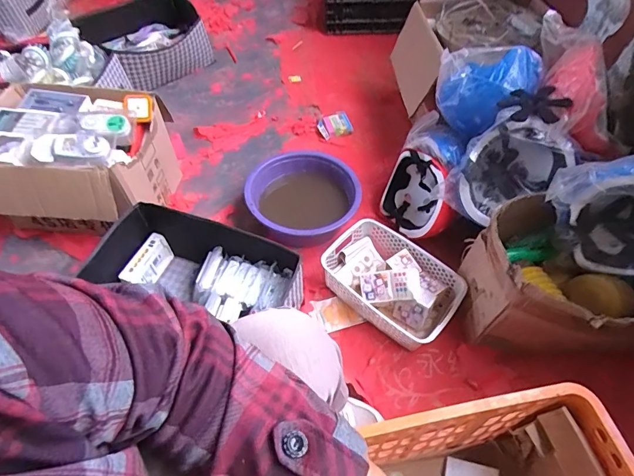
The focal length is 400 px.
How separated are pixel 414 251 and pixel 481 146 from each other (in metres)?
0.273

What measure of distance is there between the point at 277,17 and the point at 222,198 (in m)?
1.125

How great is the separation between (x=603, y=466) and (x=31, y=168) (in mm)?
1161

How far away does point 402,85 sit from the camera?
120.8 centimetres

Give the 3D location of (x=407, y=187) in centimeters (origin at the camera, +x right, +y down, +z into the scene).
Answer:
(24.6, -13.9, 108.4)

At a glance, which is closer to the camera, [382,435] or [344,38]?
[382,435]

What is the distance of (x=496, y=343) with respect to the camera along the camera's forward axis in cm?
83.6

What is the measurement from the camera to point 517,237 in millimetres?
858

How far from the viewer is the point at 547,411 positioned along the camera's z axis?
1.860 ft

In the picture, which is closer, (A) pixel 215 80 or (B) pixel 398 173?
(B) pixel 398 173

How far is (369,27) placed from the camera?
5.418ft

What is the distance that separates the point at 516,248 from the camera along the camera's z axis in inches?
33.14

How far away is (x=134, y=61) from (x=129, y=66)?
0.194ft

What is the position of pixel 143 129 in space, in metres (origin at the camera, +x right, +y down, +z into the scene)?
(-0.447, -0.279, 1.023)

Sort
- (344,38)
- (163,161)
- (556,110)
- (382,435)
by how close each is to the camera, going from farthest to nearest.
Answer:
(344,38) → (163,161) → (556,110) → (382,435)

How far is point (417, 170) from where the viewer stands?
1053 millimetres

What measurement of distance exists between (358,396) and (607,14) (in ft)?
3.447

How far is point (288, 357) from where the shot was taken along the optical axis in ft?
1.218

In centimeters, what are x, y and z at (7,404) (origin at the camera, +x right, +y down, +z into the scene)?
(-13.5, 7.2, 17.4)

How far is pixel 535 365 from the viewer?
809mm

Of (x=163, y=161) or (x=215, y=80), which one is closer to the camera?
(x=163, y=161)

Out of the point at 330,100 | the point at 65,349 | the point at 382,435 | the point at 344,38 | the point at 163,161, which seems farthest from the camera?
the point at 344,38

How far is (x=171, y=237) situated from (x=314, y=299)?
0.383 metres
